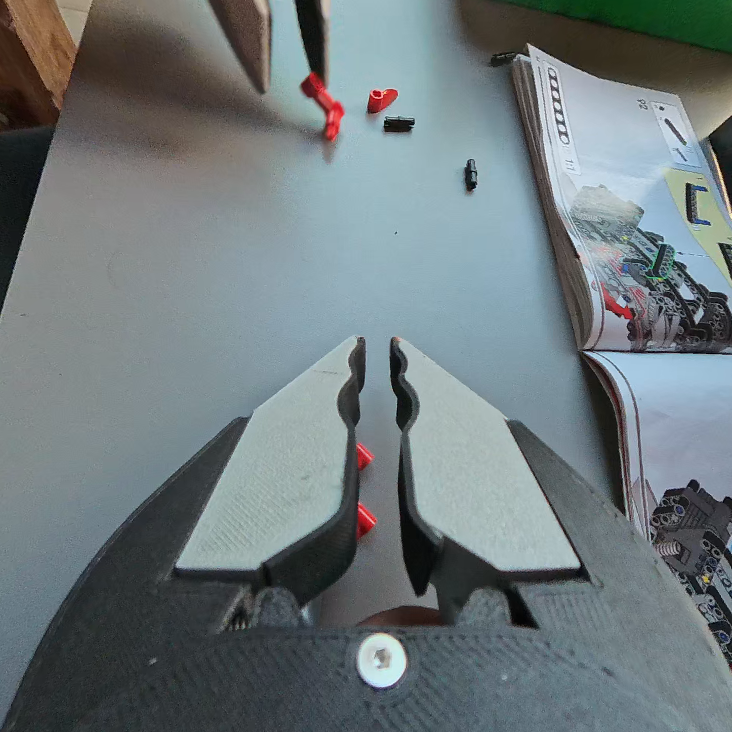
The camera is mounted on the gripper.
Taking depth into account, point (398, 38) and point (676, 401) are 254 millimeters apart.
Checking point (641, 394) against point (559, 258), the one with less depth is point (641, 394).
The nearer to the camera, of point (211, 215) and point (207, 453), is point (207, 453).
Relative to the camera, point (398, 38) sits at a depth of 253 millimeters.
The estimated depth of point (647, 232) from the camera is 217 millimeters.
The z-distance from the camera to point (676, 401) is 168 millimeters.
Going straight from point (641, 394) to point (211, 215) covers 200 millimeters.
